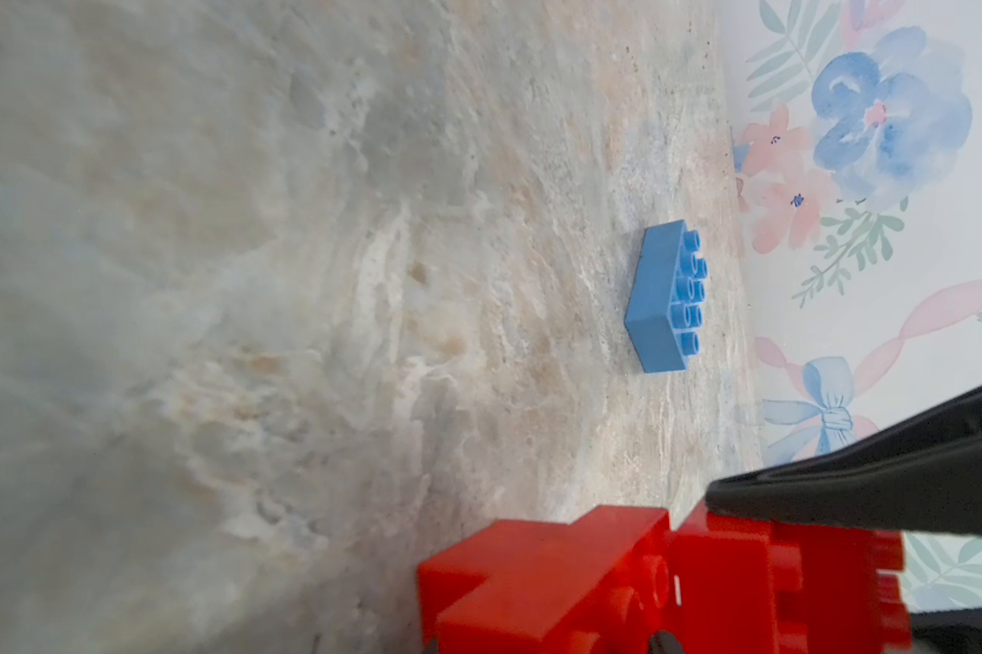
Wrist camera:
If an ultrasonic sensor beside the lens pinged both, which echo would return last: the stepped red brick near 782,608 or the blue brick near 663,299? The blue brick
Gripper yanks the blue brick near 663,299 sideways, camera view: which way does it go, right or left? Left
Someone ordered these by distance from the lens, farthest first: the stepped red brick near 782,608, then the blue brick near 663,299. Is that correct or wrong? Wrong
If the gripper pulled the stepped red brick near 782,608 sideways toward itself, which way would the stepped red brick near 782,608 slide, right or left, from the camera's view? Left
